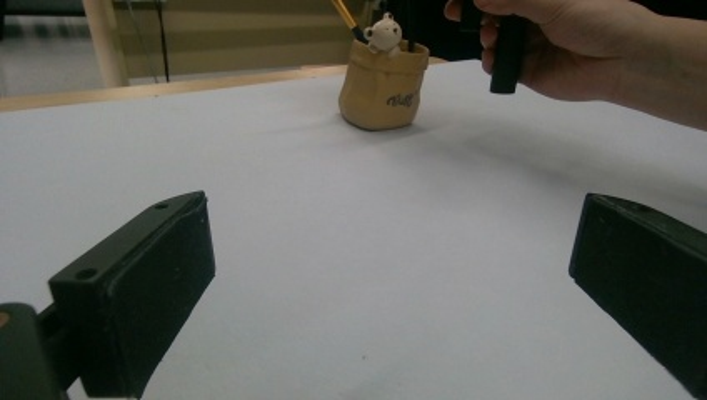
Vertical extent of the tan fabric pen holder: 7 centimeters.
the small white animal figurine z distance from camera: 31 centimeters.
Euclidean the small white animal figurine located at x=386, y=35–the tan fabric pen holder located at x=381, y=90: 5 centimeters.
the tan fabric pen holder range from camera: 34 centimeters.
